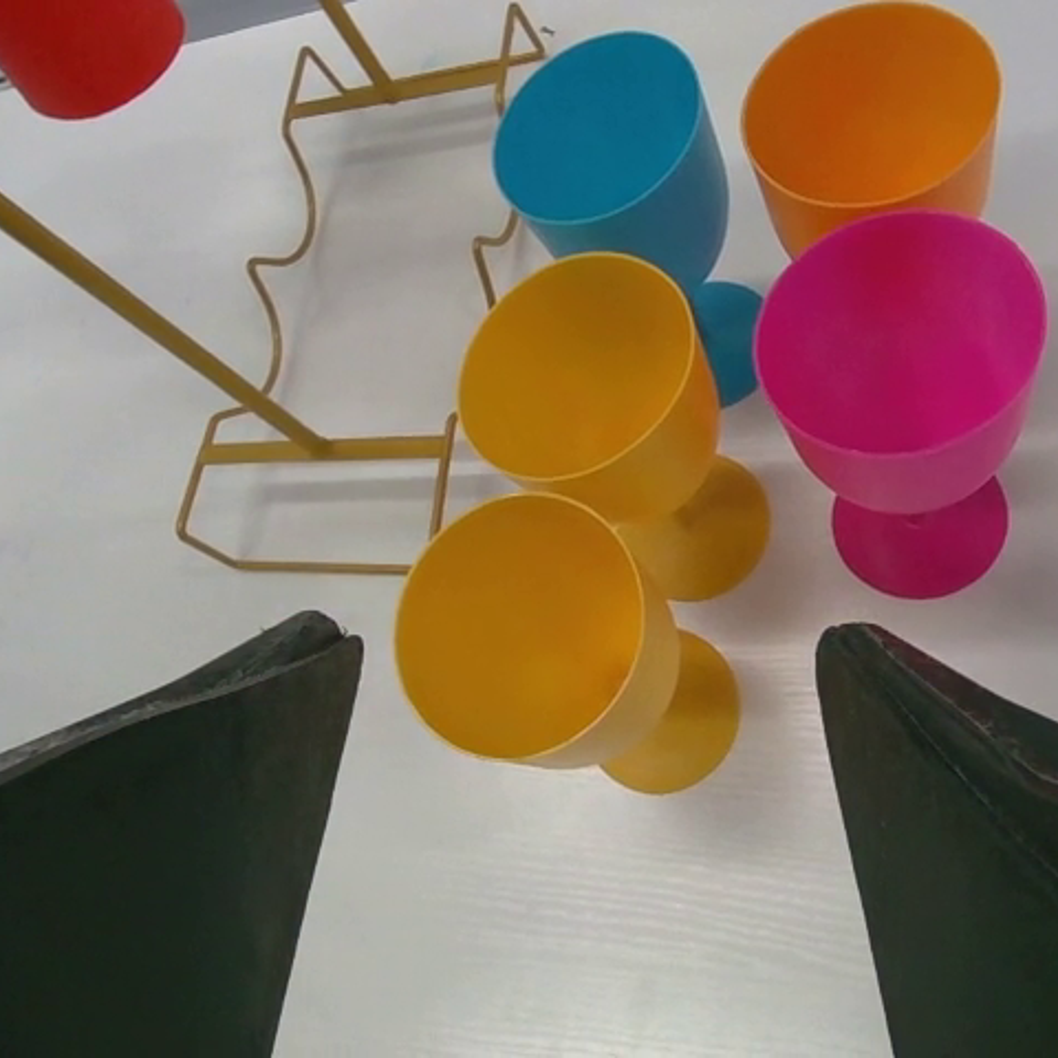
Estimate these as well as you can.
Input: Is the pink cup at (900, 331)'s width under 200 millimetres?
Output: Yes.
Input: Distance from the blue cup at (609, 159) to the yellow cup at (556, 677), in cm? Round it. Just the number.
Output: 21
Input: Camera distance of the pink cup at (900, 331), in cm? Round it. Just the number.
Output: 33
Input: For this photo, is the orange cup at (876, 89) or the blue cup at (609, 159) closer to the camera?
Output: orange cup
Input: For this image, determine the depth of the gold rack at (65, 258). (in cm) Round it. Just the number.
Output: 34
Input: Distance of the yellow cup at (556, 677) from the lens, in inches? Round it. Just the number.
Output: 14
